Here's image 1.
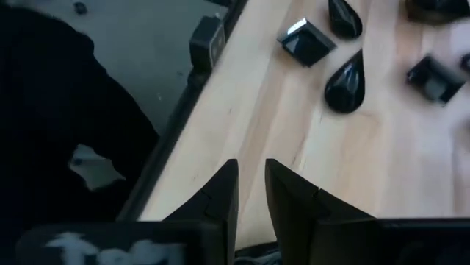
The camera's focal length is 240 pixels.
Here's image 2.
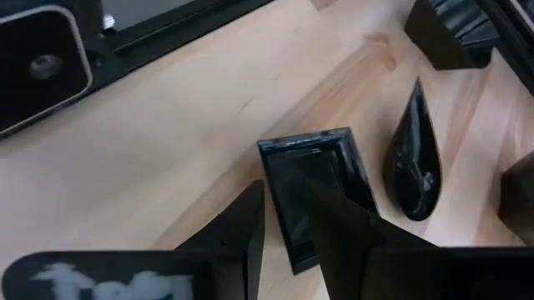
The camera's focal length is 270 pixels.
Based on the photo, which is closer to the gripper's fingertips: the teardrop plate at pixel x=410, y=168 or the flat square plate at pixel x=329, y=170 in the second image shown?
The flat square plate
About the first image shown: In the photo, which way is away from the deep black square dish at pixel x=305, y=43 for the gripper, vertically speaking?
Down
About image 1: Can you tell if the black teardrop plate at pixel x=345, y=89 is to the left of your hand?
No
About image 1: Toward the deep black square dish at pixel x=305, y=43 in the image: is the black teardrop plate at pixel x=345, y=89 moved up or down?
Up
